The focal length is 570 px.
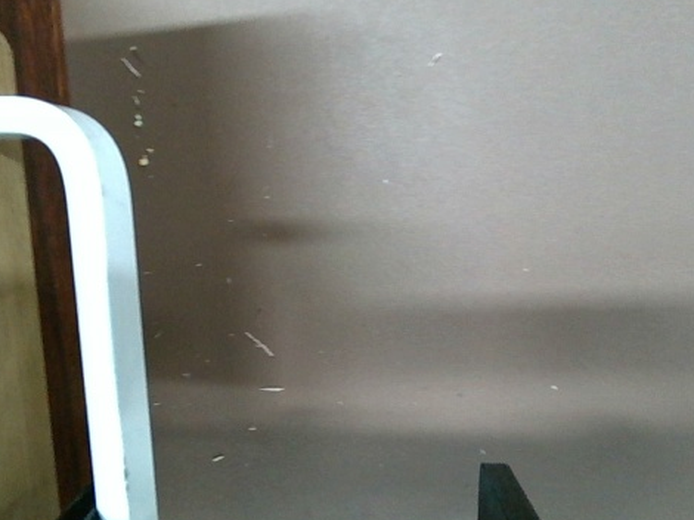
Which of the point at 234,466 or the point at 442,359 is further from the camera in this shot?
the point at 234,466

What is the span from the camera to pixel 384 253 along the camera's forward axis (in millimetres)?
256

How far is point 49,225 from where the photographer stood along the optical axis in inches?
5.86

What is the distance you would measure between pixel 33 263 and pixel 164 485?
0.189 meters

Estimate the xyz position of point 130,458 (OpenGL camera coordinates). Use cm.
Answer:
(-4.6, -4.2, -12.1)

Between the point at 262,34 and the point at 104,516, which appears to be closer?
the point at 104,516

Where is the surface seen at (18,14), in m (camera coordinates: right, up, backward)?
(-0.085, 0.064, -0.148)

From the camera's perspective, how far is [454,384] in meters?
0.258

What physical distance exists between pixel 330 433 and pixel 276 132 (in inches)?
5.62

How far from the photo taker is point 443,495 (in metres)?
0.265

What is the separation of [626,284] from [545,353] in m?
0.045

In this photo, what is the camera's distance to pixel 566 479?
25.4 centimetres

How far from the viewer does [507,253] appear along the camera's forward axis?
9.70 inches

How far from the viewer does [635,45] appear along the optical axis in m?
0.227

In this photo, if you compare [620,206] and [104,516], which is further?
[620,206]

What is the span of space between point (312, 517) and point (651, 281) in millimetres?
190

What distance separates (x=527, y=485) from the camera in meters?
0.257
